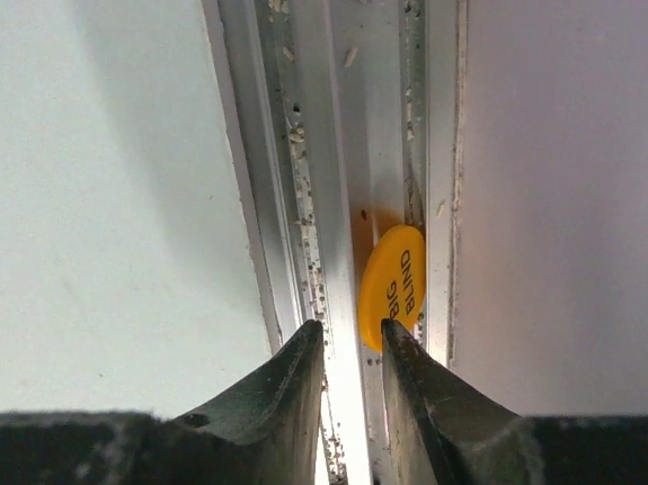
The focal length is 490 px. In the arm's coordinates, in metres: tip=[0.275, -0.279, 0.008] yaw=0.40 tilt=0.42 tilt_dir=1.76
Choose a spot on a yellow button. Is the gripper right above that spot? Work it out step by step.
Yellow button: at (393, 276)
Going straight down, the gripper lands at: (347, 298)
Offset right in the image ≈ 0.017 m
Offset up in the image ≈ 0.004 m
Image right, in the arm's axes = (cos(yaw), sin(yaw)) = (cos(0.40), sin(0.40)) = (0.921, 0.389)
Image up, in the arm's axes = (-sin(yaw), cos(yaw)) = (-0.389, 0.921)
Move = offset right × image right + offset up × image up = 0.017 × (0.921, 0.389) + 0.004 × (-0.389, 0.921) = (0.014, 0.010) m
Goal = tip + move = (0.275, -0.279) + (0.014, 0.010) = (0.289, -0.269) m
Length of the move = √(0.014² + 0.010²) = 0.017 m
Lined up (within 0.02 m)? 0.017 < 0.02, so yes
